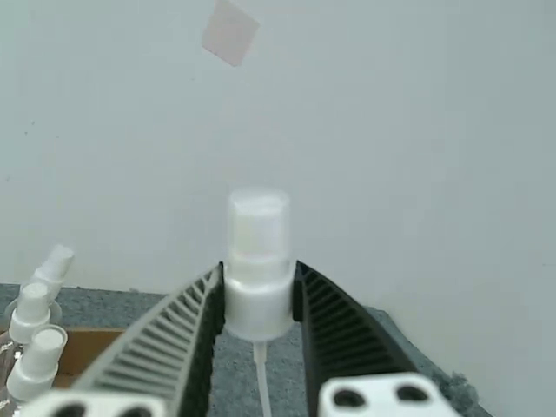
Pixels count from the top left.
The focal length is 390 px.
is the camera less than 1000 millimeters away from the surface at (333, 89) Yes.
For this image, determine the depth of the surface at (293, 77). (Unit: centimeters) 49.8
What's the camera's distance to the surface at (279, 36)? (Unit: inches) 18.4
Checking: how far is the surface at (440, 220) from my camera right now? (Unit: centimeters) 72.2
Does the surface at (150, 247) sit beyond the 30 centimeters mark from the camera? Yes.
